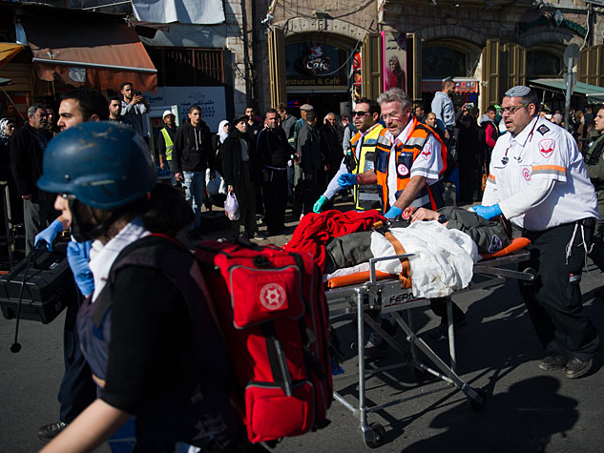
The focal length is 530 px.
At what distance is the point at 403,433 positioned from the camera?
334 centimetres

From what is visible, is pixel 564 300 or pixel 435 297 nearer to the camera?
pixel 435 297

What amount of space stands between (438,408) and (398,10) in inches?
588

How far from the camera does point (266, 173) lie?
912 cm

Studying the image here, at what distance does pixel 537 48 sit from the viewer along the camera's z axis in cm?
1916

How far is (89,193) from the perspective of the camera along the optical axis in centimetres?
152

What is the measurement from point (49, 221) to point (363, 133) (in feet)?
12.9

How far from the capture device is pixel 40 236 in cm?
285

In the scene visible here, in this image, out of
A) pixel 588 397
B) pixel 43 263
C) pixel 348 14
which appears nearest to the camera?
pixel 43 263

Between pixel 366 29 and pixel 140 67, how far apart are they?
7.63 m

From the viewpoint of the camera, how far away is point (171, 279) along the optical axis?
1.43m

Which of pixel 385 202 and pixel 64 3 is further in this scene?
pixel 64 3

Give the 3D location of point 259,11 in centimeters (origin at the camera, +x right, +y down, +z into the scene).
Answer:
(-119, -593, 1459)

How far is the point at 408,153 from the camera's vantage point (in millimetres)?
4535

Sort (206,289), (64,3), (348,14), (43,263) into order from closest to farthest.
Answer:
(206,289) < (43,263) < (64,3) < (348,14)

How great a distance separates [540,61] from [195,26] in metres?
13.2

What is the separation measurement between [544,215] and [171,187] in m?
3.09

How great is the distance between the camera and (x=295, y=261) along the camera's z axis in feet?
5.62

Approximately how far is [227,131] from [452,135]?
4.78 metres

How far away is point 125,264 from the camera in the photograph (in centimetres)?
143

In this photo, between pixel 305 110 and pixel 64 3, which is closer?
pixel 305 110

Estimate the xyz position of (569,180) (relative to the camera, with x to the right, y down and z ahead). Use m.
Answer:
(1.93, -0.33, 3.81)

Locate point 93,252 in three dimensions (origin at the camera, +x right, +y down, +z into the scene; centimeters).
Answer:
(-65, 8, 164)
